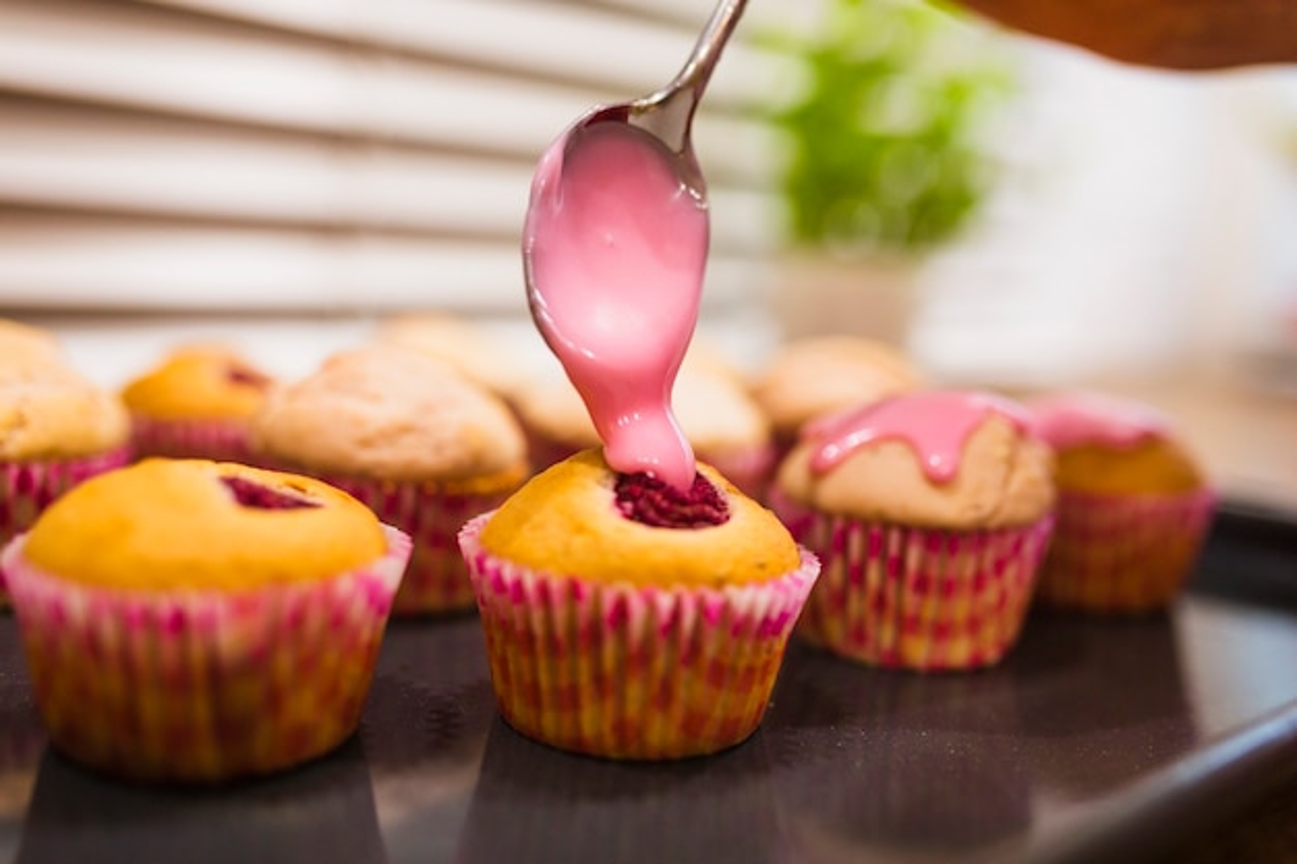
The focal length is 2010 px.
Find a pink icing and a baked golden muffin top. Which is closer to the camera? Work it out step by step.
Pink icing: pixel (618, 284), depth ≈ 39.8 cm
Baked golden muffin top: pixel (204, 529), depth ≈ 36.0 cm
Compare the depths: 36.0 < 39.8
Closer to the camera: baked golden muffin top
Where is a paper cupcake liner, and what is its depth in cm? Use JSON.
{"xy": [630, 655], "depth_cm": 39.0}
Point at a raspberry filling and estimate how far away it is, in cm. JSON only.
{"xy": [670, 502], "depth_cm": 39.8}
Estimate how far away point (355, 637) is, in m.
0.38
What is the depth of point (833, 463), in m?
0.48
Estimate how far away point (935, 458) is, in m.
0.47
